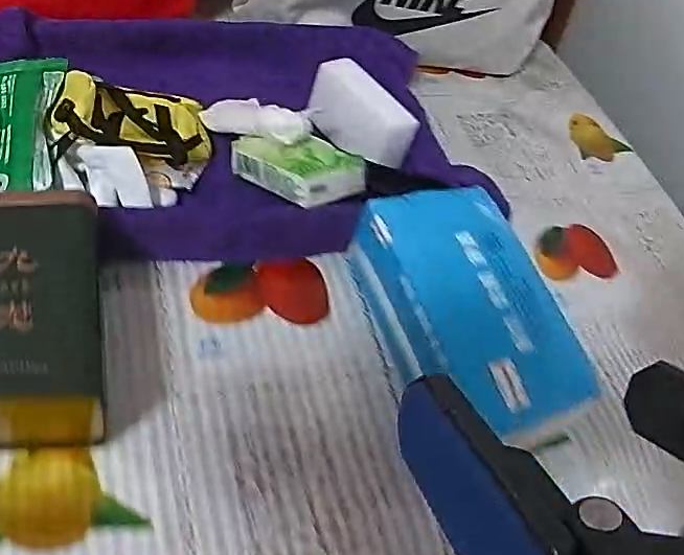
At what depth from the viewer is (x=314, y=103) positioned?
18.53 inches

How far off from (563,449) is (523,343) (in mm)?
89

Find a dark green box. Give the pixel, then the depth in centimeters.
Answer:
(15,319), 25.5 centimeters

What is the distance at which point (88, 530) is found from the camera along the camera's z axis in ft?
0.882

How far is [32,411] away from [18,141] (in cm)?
18.5

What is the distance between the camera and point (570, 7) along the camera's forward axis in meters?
0.779

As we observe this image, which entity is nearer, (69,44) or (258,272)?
(258,272)

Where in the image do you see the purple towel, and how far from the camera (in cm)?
(254, 225), 37.0 cm

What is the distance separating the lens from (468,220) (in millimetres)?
373

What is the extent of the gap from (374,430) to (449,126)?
285 millimetres

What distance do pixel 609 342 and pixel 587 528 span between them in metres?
0.384

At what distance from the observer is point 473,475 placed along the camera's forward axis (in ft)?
0.317

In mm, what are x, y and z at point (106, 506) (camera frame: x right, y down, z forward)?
(-105, 112, 279)

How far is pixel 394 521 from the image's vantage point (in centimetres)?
31.6

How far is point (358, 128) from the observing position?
0.442 meters

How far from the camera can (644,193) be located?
21.89 inches

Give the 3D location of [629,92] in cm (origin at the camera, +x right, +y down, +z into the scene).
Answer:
(37.7, -21.1, 73.5)

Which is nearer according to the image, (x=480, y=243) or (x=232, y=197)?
(x=480, y=243)

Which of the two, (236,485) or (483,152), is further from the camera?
(483,152)

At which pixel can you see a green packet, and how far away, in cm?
(17, 125), 35.2 cm
